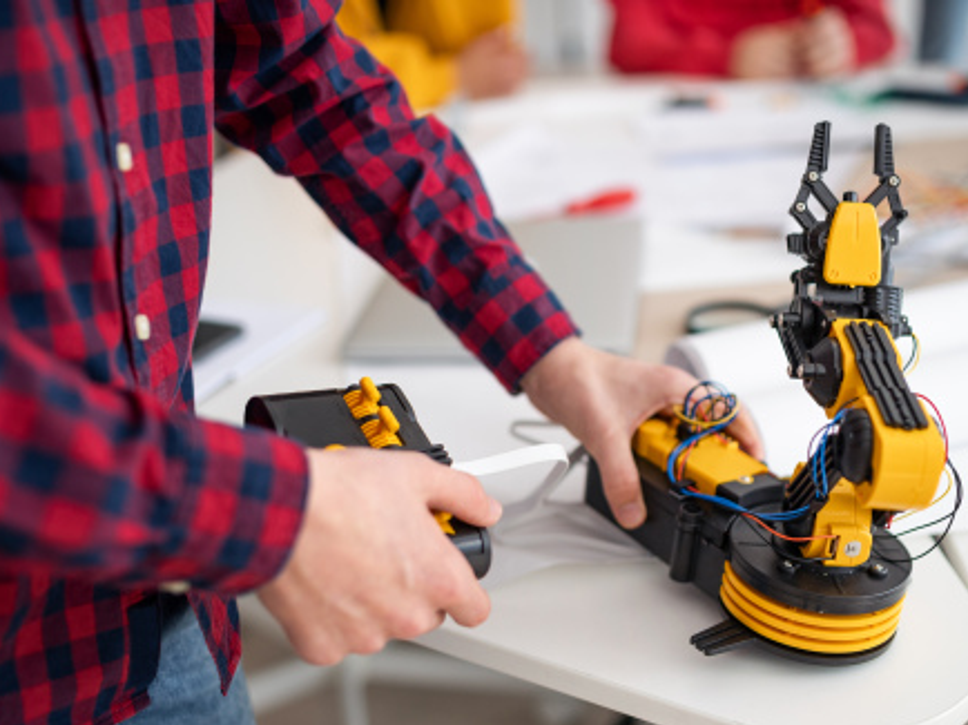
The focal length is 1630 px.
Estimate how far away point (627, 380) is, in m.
0.977
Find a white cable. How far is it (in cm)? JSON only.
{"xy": [523, 462], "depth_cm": 88.0}
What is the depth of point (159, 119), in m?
0.852
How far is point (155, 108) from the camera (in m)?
0.846
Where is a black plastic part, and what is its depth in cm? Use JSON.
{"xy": [759, 558], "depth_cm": 85.0}
